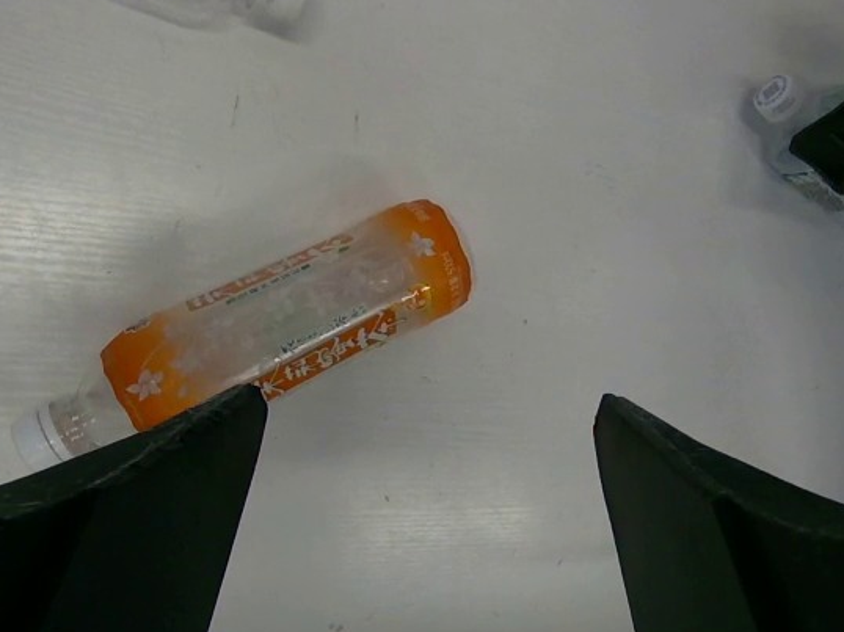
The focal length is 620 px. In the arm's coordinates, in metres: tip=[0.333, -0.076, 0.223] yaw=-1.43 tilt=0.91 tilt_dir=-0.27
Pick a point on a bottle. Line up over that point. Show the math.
Bottle: pixel (286, 322)
Spot straight below the gripper: (294, 347)
Error right in the image ≈ -0.003 m
Error up in the image ≈ 0.012 m
Image right, in the arm's axes = (cos(yaw), sin(yaw)) = (cos(-1.43), sin(-1.43)) = (0.140, -0.990)
Image up, in the arm's axes = (-sin(yaw), cos(yaw)) = (0.990, 0.140)
Move = error right × image right + error up × image up = -0.003 × (0.140, -0.990) + 0.012 × (0.990, 0.140) = (0.011, 0.005) m
Target = tip + move = (0.333, -0.076) + (0.011, 0.005) = (0.344, -0.071) m
Length of the move = √(0.011² + 0.005²) = 0.012 m
Lined up already (within 0.02 m)? 0.012 < 0.02, so yes
